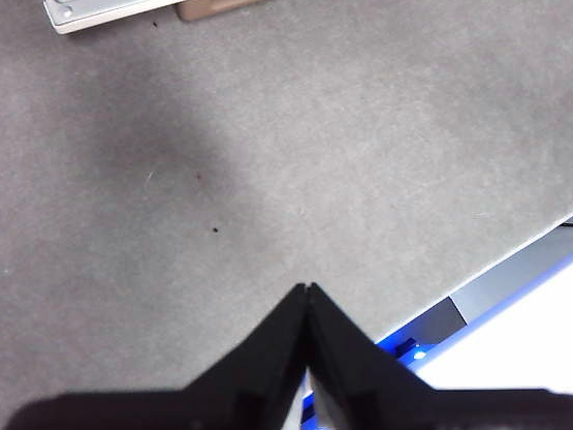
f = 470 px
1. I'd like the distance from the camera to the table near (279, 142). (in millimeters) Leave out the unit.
312
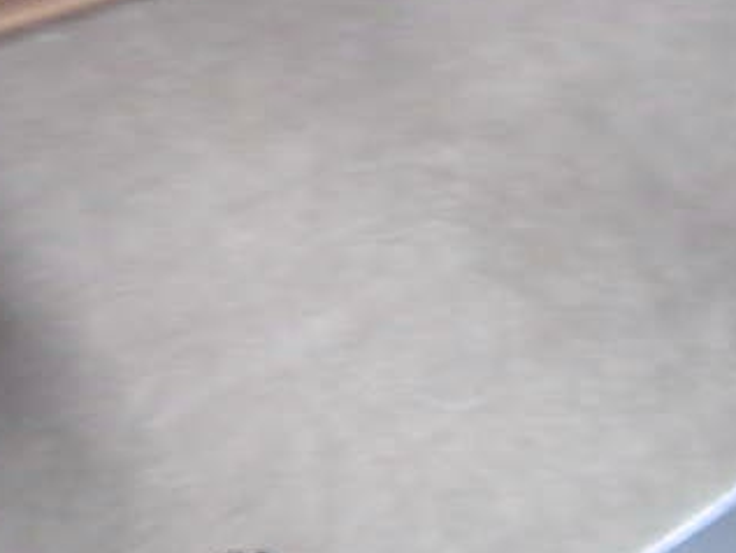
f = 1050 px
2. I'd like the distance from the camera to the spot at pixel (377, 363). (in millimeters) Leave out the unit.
327
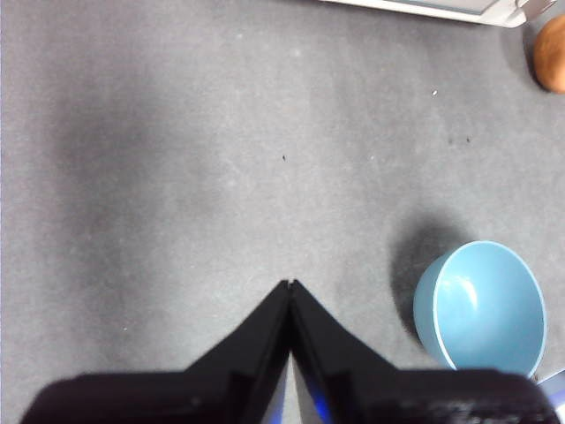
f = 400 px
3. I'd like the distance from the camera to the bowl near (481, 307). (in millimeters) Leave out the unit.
370
